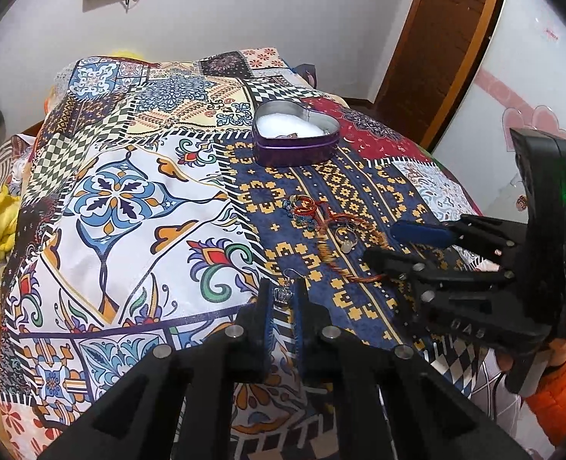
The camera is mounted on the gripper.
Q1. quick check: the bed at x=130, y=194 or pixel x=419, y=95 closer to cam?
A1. The bed at x=130, y=194.

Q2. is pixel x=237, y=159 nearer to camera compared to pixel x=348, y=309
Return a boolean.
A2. False

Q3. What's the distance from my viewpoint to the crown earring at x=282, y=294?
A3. Roughly 14.1cm.

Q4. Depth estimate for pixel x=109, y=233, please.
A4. Roughly 12.2cm.

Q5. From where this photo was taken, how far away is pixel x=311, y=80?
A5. Roughly 127.7cm.

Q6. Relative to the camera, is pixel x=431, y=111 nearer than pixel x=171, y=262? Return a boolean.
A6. False

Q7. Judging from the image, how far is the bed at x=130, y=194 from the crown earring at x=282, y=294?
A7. Roughly 13.5cm.

